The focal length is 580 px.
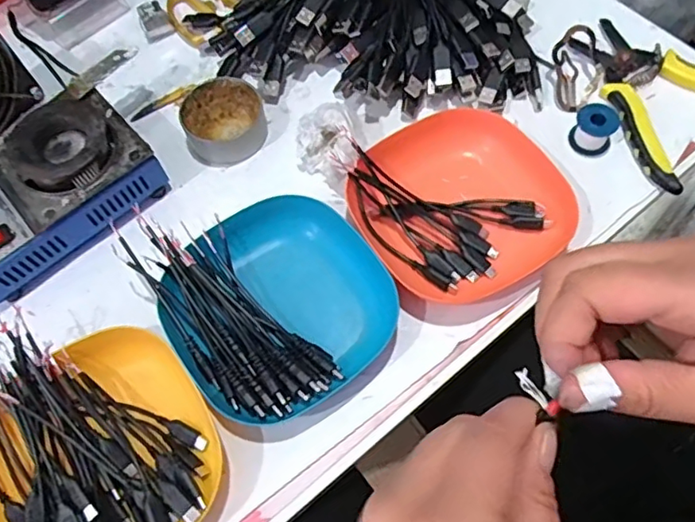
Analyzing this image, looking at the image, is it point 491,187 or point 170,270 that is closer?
point 170,270

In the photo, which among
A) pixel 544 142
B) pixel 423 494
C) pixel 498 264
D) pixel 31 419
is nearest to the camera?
pixel 423 494

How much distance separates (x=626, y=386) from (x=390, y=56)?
0.32 meters

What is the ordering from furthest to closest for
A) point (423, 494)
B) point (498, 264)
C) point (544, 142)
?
point (544, 142) > point (498, 264) > point (423, 494)

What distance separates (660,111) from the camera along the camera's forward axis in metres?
0.45

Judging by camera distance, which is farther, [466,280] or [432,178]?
[432,178]

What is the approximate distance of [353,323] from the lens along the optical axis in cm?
38.4

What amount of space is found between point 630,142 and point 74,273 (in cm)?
42.2

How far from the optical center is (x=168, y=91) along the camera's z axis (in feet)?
1.60

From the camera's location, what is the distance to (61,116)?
0.41 metres

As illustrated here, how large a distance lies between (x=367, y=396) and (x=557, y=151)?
235mm

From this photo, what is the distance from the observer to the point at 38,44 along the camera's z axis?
52.1 centimetres

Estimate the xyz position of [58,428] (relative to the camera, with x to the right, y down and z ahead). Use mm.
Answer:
(-174, 101, 348)

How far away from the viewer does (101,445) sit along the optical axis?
353 mm

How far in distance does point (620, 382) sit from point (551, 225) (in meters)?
0.21

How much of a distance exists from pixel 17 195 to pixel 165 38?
203mm

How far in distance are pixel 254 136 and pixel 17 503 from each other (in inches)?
11.72

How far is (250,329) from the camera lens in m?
0.37

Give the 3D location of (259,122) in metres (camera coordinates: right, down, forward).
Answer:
(-0.071, -0.112, 0.468)

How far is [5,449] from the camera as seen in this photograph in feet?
1.14

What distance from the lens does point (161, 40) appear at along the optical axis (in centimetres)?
51.7

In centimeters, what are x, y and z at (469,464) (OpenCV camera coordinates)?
(4.0, 6.7, 19.0)

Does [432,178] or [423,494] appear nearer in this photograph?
[423,494]
